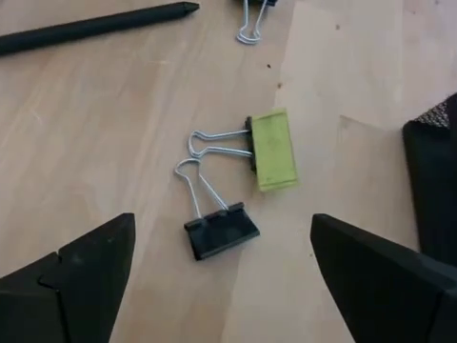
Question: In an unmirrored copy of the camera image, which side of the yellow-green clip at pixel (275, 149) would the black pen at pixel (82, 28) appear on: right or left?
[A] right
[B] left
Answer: B

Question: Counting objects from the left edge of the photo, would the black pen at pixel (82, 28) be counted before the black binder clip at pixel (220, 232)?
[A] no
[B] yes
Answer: B

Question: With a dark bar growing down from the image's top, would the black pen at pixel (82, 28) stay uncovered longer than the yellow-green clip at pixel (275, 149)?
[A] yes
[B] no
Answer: B

